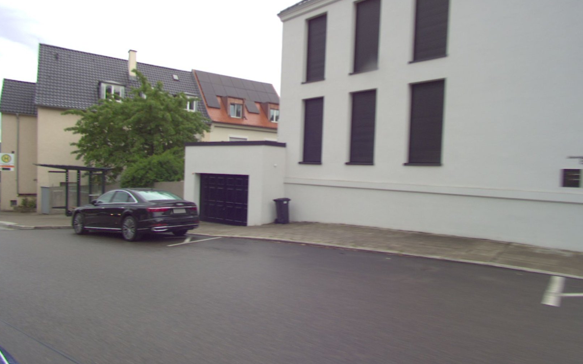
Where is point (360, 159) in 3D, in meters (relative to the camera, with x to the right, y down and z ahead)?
(2.26, -0.72, 11.78)

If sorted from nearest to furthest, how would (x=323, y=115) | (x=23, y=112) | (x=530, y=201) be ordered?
(x=530, y=201) → (x=323, y=115) → (x=23, y=112)

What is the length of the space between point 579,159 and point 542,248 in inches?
79.7

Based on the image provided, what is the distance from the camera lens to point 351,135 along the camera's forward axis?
12.1 metres

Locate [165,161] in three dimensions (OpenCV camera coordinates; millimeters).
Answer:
(-6025, -952, 17233)

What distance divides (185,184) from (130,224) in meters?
5.42

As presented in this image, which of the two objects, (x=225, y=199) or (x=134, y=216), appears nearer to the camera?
(x=134, y=216)

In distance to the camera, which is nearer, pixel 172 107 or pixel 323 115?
pixel 323 115

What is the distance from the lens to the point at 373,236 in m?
9.56

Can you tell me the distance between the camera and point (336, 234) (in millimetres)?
10080

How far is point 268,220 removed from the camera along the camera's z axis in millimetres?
13408

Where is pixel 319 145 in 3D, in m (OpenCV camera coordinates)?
(1.02, -1.27, 12.97)

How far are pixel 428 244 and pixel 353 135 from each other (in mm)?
4566

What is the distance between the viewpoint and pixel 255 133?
103 ft

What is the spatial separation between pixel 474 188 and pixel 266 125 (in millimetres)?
24073

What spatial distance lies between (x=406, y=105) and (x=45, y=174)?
23013mm

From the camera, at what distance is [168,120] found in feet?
59.5

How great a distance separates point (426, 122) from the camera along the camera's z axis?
33.6 ft

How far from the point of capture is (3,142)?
25810 millimetres

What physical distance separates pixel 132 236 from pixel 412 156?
326 inches

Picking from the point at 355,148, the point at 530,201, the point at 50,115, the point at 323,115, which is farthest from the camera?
the point at 50,115

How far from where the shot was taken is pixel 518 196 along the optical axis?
8516 millimetres

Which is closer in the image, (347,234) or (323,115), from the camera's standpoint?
(347,234)
